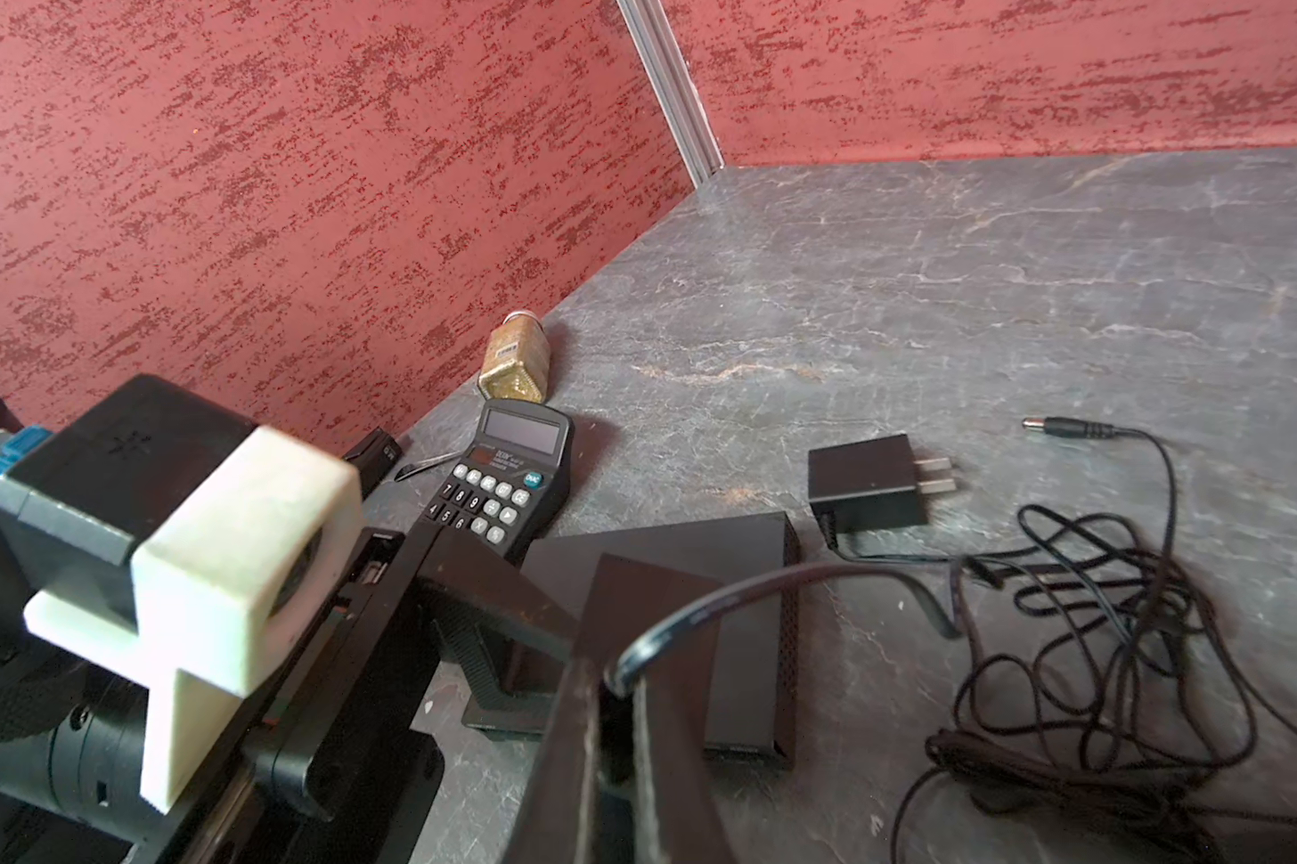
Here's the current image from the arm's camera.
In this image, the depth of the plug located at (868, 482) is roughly 0.286 m.
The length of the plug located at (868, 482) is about 0.071 m.
